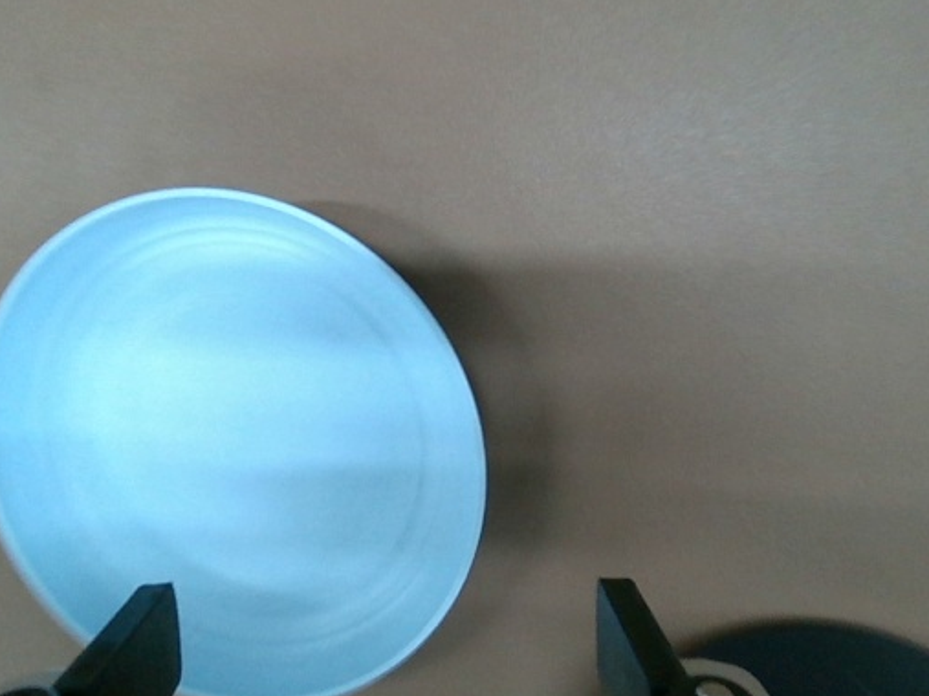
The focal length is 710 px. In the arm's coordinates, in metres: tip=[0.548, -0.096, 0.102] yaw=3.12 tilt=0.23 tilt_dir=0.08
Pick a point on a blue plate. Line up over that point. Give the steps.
Blue plate: at (228, 442)
Spot straight below the gripper: (461, 468)
Error right in the picture ≈ -0.095 m
Error up in the picture ≈ 0.002 m
Picture right, in the arm's axes = (cos(yaw), sin(yaw)) = (cos(3.12), sin(3.12)) = (-1.000, 0.022)
Picture up, in the arm's axes = (-sin(yaw), cos(yaw)) = (-0.022, -1.000)
Move = error right * picture right + error up * picture up = -0.095 * (-1.000, 0.022) + 0.002 * (-0.022, -1.000) = (0.095, -0.004) m
Goal = tip + move = (0.548, -0.096) + (0.095, -0.004) = (0.643, -0.100) m
Length of the move = sqrt(0.095^2 + (-0.004)^2) = 0.095 m
Already lined up (within 0.02 m)? 0.095 >= 0.02, so no
